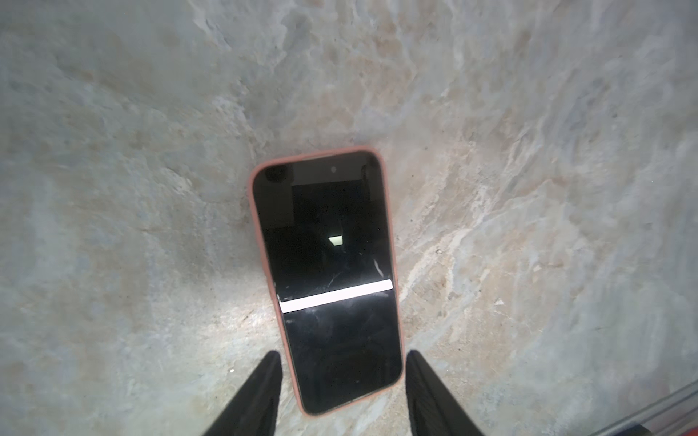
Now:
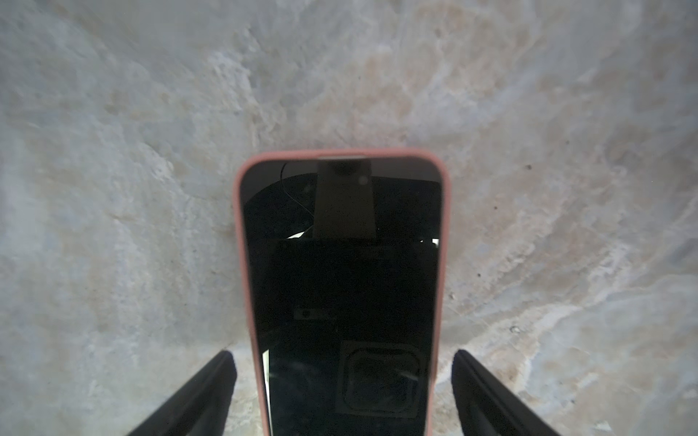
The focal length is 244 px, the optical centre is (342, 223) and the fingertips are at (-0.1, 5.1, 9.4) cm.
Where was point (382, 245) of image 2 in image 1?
[351, 212]
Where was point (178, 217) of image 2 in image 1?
[198, 220]
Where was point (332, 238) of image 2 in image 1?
[319, 211]
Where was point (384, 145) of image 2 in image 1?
[340, 146]
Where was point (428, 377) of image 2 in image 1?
[394, 299]
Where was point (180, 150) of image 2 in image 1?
[195, 169]
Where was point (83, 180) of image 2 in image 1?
[112, 205]
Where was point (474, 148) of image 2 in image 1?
[394, 141]
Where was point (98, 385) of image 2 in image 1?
[136, 383]
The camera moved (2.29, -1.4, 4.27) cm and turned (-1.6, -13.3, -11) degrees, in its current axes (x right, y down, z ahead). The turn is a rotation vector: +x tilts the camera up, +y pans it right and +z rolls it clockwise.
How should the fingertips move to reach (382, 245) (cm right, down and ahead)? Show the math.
Same point in image 1: (351, 212)
Lens distortion: small
With the camera's turn undone = (351, 212) rotated by (1.6, 13.3, 11) degrees = (412, 212)
Shift in y = 212 − 245 = -33 px
Pixels from centre = 212 − 223 = -11 px
Depth = (focal length × move down − pixels from centre × move ahead) ÷ shift = (244 × (-1.4) − (-11) × 4.27) ÷ (-33) = (-341.6 − (-46.97)) ÷ (-33) = -294.63 ÷ (-33) = 8.9 cm
Right of the camera = (x − centre x) × depth ÷ focal length = (382 − 342) × 8.9 ÷ 244 = 1.5 cm
Down from the camera = (y − centre y) × depth ÷ focal length = (245 − 223) × 8.9 ÷ 244 = 0.8 cm
Offset = (right, down, depth) − fingertips = (1.5, 0.8, 8.9) − (-0.1, 5.1, 9.4) = (1.6, -4.3, -0.5) cm
Is that point where the fingertips would close? no
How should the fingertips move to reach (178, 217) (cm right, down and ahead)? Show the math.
Same point in image 1: (198, 220)
Lens distortion: small
With the camera's turn undone = (198, 220) rotated by (1.6, 13.3, 11) degrees = (269, 194)
Shift in x = 269 − 178 = 91 px
Pixels from centre = 269 − 342 = -73 px
Depth = (focal length × move right − pixels from centre × move ahead) ÷ shift = (244 × 2.29 − (-73) × 4.27) ÷ 91 = (558.76 − (-311.71)) ÷ 91 = 870.47 ÷ 91 = 9.6 cm
Right of the camera = (x − centre x) × depth ÷ focal length = (178 − 342) × 9.6 ÷ 244 = -6.5 cm
Down from the camera = (y − centre y) × depth ÷ focal length = (217 − 223) × 9.6 ÷ 244 = -0.2 cm
Offset = (right, down, depth) − fingertips = (-6.5, -0.2, 9.6) − (-0.1, 5.1, 9.4) = (-6.4, -5.3, 0.2) cm
Is that point where the fingertips would close? no
